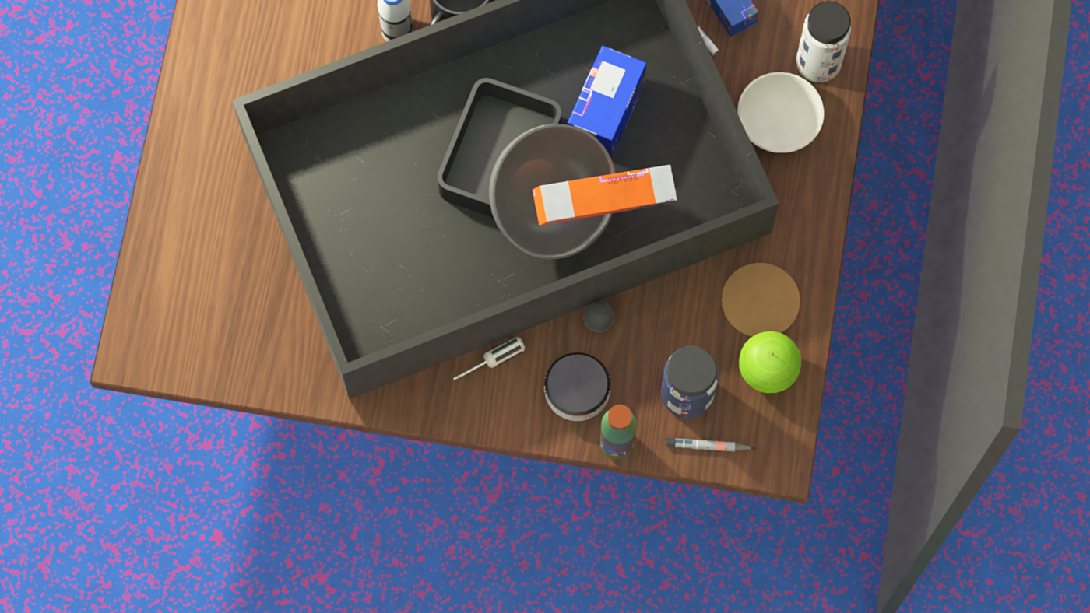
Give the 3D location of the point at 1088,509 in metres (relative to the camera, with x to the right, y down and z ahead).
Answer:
(0.836, 0.314, 4.082)

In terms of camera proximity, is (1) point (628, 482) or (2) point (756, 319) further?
(1) point (628, 482)

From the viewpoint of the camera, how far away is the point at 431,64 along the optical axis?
3567mm

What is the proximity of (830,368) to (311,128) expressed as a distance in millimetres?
1021

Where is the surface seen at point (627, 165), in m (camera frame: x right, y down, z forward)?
(0.111, -0.189, 3.539)

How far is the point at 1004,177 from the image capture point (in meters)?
3.256

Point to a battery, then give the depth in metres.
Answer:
(708,43), 3.582 metres

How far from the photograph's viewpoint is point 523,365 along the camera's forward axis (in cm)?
346.0

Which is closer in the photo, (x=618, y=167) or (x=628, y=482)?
(x=618, y=167)

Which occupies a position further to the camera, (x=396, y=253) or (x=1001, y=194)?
(x=396, y=253)

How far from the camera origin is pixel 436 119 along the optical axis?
3558mm

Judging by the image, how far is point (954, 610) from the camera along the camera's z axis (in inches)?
158.92

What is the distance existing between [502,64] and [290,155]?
311mm

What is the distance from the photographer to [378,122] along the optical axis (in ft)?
11.670

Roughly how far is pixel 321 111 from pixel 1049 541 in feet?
4.399

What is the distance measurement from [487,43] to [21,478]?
1.095 metres

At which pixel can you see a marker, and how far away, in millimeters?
[705,445], 3417 millimeters

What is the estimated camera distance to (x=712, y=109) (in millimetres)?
3517

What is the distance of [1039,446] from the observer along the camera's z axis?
411.2 cm
